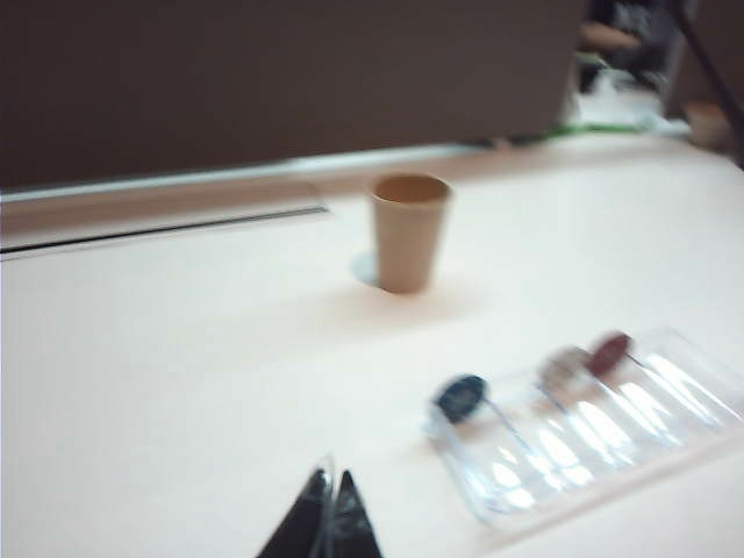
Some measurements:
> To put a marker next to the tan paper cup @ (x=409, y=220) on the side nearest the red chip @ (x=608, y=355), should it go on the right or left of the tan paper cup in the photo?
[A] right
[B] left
[A]
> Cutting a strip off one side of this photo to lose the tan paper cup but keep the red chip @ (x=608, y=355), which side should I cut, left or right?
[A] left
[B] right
[A]
